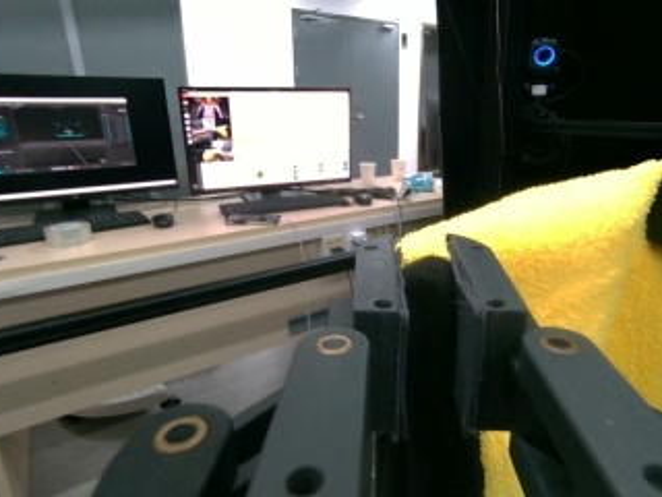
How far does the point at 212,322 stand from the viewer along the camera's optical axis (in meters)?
1.385

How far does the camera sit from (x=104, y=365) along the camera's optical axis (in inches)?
49.81

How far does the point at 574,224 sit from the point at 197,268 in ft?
4.015

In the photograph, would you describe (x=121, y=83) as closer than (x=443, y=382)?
No

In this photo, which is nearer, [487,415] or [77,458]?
[487,415]

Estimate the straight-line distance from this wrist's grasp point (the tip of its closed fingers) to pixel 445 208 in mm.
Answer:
1317

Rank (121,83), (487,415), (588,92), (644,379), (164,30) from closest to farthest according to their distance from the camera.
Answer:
(487,415) → (644,379) → (588,92) → (121,83) → (164,30)

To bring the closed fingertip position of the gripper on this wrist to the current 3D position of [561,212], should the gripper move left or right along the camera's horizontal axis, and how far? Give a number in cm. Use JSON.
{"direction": "right", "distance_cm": 5.4}

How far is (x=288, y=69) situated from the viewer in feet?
14.719

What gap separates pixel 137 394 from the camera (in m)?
1.670

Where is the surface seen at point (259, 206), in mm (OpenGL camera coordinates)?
(-239, 145, -1568)

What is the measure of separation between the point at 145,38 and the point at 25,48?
35.7 centimetres

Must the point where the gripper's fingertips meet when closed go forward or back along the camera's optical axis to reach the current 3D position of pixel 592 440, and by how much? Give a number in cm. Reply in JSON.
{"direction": "back", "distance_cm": 7.2}

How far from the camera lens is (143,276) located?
1.216m

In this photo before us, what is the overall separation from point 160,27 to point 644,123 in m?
1.587

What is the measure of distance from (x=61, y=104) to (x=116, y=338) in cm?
71.5

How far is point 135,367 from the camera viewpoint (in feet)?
4.284

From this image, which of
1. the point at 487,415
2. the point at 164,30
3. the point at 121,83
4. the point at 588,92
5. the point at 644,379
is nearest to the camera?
the point at 487,415

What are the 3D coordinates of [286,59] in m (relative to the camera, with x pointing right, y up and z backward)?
(-0.424, 1.856, -4.454)

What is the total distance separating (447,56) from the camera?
120.4cm

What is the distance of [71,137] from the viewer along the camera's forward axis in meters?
1.433

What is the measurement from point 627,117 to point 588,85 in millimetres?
146

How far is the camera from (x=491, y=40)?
120.8 centimetres

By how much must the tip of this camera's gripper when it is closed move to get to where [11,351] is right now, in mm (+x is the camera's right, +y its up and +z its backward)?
(-572, -170, -720)

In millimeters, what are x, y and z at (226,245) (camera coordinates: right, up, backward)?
(-289, 9, -1298)

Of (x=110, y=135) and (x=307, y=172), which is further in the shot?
(x=307, y=172)

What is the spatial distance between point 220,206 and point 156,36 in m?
0.664
